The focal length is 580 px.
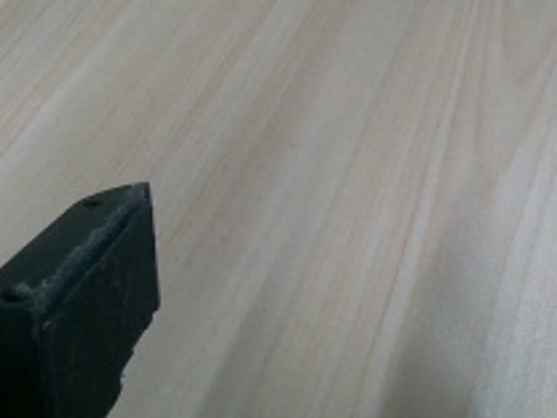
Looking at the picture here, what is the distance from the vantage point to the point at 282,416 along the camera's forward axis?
0.127m

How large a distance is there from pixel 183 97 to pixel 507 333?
0.347 ft

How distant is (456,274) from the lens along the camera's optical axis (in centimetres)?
14.3

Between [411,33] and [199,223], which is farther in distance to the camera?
[411,33]

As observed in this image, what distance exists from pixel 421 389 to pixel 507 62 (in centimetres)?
10.5

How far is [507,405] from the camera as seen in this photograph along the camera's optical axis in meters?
0.129

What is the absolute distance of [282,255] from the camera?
0.144m

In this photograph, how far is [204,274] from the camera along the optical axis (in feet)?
0.464

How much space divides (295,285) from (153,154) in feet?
0.170

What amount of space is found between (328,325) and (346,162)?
1.78 inches

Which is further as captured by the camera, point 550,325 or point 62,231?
point 550,325

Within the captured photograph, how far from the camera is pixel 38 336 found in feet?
0.213

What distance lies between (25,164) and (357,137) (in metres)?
0.087

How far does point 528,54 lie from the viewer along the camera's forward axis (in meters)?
0.177

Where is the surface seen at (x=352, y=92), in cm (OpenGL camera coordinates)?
(2.2, 3.4, -16.7)

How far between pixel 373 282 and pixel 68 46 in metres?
0.110

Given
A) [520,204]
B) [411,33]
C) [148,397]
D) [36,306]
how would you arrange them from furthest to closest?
[411,33] → [520,204] → [148,397] → [36,306]

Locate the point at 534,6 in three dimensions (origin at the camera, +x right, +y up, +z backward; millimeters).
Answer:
(87, 69, -187)

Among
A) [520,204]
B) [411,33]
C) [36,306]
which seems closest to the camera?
[36,306]

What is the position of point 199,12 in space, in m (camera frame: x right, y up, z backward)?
(-0.024, 0.061, -0.180)

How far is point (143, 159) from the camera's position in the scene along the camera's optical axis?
0.509 ft

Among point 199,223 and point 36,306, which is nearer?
point 36,306

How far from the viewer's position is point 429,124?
163 millimetres
